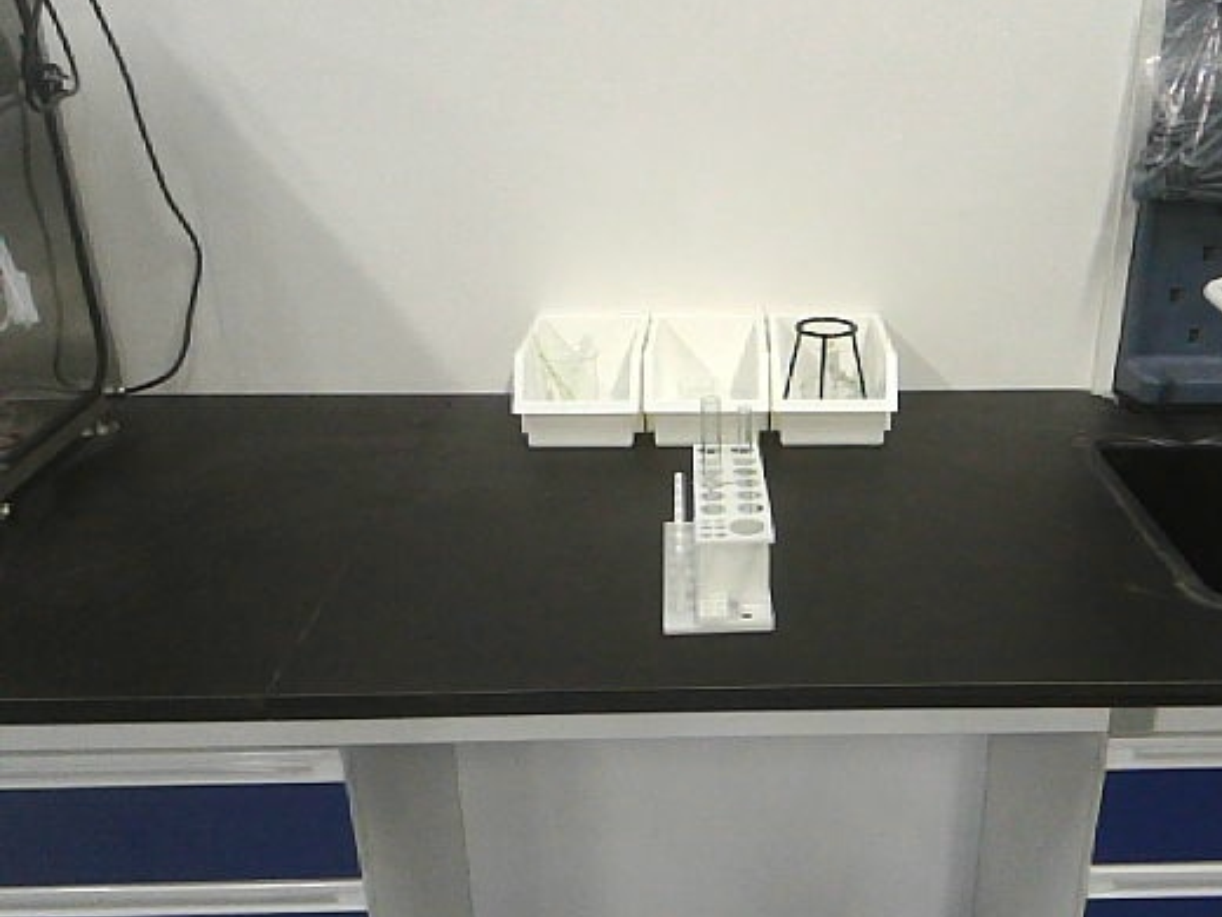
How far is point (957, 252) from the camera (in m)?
1.551
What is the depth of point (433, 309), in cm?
157.6
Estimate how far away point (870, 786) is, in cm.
146.1
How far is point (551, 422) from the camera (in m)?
1.411
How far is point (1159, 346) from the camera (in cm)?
158.9
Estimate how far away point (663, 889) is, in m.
1.525
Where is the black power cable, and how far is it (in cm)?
(106, 31), 141.1 cm
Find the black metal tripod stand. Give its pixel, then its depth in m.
(814, 328), 1.573 m
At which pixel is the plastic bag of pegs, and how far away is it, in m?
(1218, 55), 1.438 m
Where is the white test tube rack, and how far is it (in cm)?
(717, 565), 105.3 cm
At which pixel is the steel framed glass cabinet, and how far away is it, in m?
(43, 262), 1.536 m
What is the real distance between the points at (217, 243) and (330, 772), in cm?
88.2
